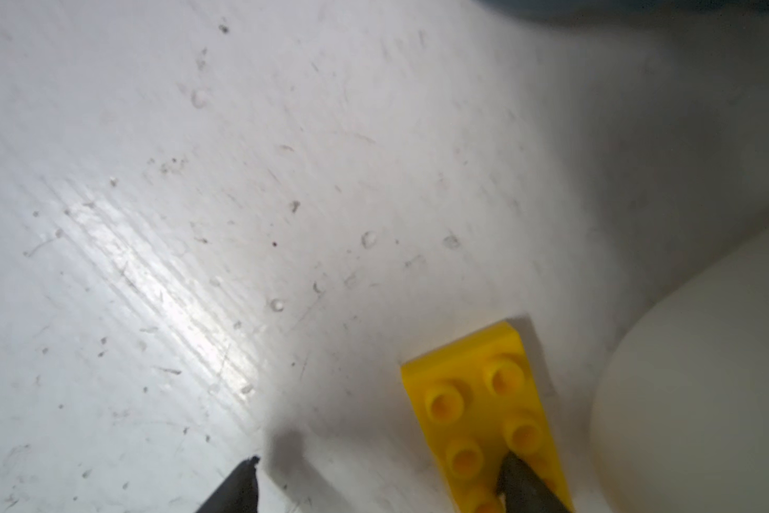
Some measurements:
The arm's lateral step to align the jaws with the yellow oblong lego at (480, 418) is 0.03 m to the right.
